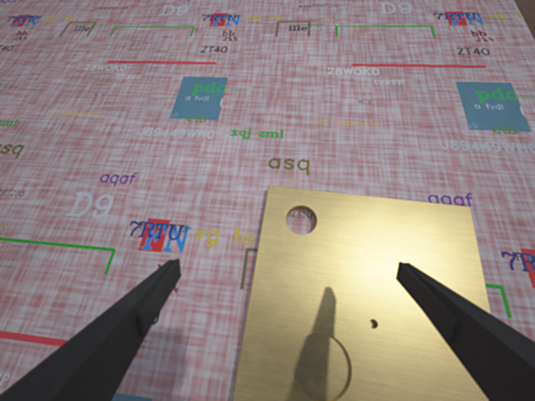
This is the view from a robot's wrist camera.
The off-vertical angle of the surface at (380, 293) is 90°.
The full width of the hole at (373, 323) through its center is 5 mm.
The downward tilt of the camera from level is 66°.
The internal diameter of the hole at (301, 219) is 23 mm.
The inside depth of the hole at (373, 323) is 5 mm.
